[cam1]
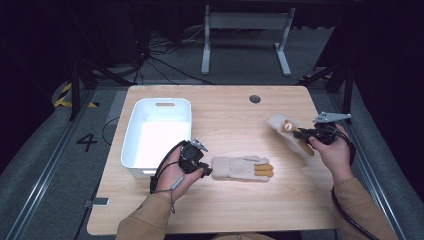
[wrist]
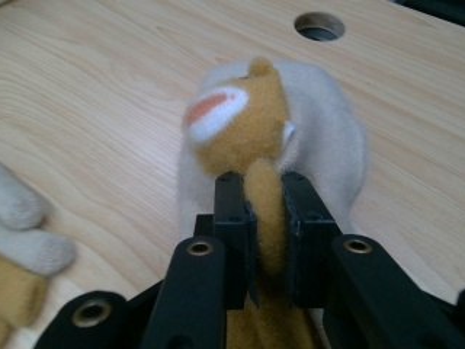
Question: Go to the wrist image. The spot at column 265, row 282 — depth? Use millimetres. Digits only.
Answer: 90

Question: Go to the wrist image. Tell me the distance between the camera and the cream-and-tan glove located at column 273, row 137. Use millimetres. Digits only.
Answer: 123

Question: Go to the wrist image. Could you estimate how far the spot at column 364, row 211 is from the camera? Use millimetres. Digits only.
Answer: 201

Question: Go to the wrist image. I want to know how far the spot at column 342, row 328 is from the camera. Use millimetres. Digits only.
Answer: 67

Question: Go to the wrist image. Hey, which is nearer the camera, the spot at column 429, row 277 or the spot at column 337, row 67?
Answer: spot at column 429, row 277

